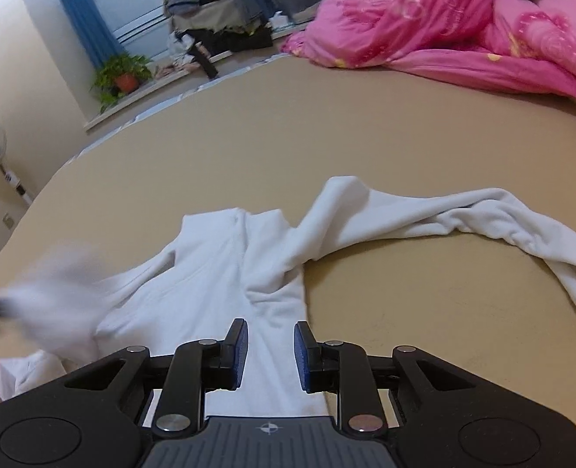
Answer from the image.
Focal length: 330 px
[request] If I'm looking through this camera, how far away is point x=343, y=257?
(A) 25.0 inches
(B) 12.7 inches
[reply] B
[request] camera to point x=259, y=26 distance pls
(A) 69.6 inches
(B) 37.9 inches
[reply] A
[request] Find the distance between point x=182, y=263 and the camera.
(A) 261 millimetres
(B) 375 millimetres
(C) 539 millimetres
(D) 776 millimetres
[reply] B
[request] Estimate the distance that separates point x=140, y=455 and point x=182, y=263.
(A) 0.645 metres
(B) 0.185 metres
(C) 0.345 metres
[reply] C
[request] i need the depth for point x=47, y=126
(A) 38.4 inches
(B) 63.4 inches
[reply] B
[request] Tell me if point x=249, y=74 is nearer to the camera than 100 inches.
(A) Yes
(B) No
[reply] A
